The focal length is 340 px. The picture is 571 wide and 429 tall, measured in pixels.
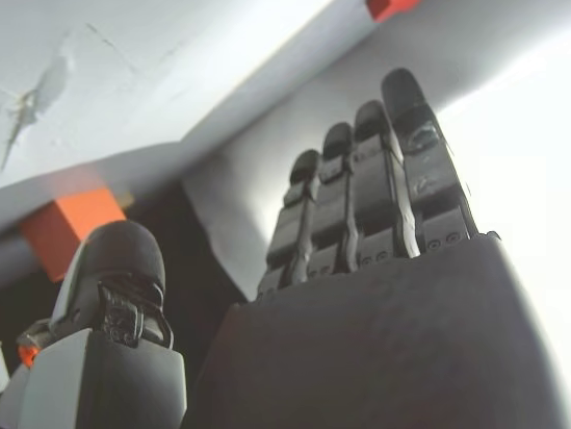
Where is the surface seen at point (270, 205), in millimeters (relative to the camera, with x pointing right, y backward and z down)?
(-21, -492, -13)

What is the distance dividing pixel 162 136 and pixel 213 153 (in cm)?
22.8

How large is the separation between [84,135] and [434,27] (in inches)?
11.58

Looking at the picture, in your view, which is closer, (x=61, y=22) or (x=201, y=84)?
(x=61, y=22)

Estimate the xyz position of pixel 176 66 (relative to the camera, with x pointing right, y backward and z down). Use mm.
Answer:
(-54, -174, -73)

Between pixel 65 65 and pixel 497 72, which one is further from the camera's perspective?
pixel 497 72

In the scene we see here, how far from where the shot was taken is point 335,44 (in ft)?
0.991

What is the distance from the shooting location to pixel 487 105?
0.309 m

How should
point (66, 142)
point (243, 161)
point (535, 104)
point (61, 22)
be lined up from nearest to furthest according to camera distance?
point (61, 22)
point (66, 142)
point (535, 104)
point (243, 161)

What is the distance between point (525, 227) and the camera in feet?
1.122

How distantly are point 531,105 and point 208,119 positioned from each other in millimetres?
285

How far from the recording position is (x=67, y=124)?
0.171 m

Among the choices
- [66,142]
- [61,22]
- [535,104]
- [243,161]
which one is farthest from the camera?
[243,161]

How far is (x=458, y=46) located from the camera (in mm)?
299

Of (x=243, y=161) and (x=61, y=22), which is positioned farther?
(x=243, y=161)

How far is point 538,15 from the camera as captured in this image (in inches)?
10.14

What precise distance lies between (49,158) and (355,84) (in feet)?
0.941

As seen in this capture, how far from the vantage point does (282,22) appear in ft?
0.628

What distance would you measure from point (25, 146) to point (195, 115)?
0.390ft

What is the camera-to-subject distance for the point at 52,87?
0.447 feet

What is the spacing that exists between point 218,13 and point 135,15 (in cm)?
3.9

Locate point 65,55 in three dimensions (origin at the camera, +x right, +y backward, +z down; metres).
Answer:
(-0.076, -0.123, -0.055)

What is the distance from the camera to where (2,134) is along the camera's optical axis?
0.150 meters
